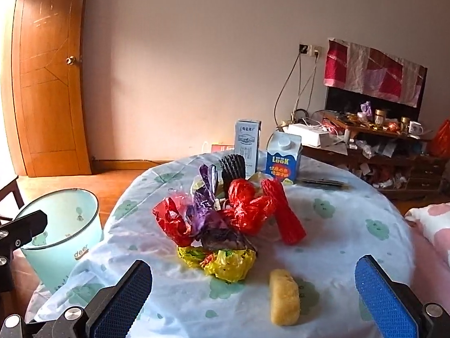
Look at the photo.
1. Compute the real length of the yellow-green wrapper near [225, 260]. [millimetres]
64 mm
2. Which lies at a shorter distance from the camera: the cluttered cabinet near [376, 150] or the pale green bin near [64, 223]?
the pale green bin
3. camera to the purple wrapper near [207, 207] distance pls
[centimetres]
35.4 cm
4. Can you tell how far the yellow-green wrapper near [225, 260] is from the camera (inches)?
11.3 in
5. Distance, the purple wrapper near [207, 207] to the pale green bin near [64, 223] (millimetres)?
446 mm
